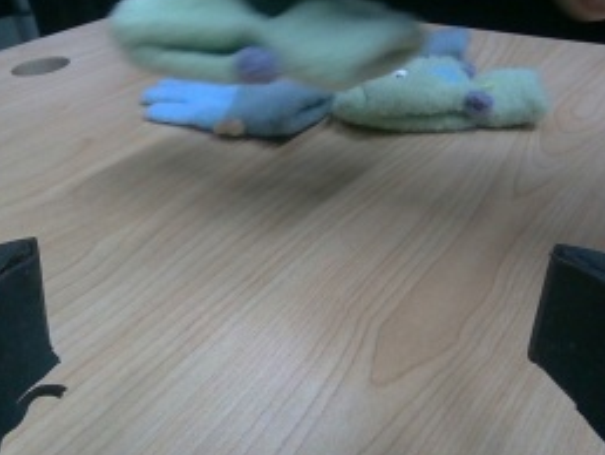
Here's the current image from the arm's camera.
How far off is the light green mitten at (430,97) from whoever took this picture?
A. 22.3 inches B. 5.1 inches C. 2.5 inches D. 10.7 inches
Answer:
D
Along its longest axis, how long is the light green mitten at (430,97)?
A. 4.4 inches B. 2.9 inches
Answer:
A
